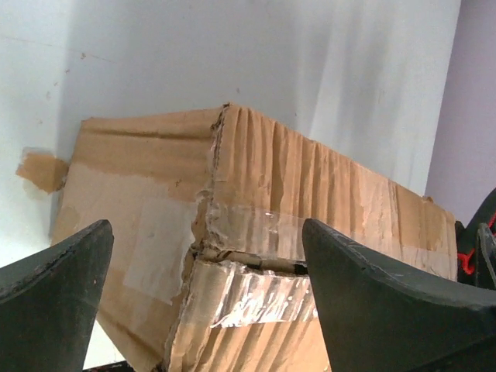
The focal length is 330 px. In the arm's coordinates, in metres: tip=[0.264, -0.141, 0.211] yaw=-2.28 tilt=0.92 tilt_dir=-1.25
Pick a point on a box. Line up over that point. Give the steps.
Box: pixel (206, 181)
Spot straight below the gripper: (206, 226)
Error right in the picture: about 0.003 m
Error up in the picture: about 0.020 m
Picture right, in the arm's axes = (cos(yaw), sin(yaw)) = (cos(-2.28), sin(-2.28)) = (-0.651, -0.759)
Picture up, in the arm's axes = (-sin(yaw), cos(yaw)) = (0.759, -0.651)
Move = error right * picture right + error up * picture up = 0.003 * (-0.651, -0.759) + 0.020 * (0.759, -0.651) = (0.013, -0.015) m
Goal = tip + move = (0.264, -0.141) + (0.013, -0.015) = (0.277, -0.156) m
Distance to move = sqrt(0.013^2 + (-0.015)^2) = 0.01985 m
Lined up to begin with (within 0.02 m)? 0.01985 < 0.02, so yes
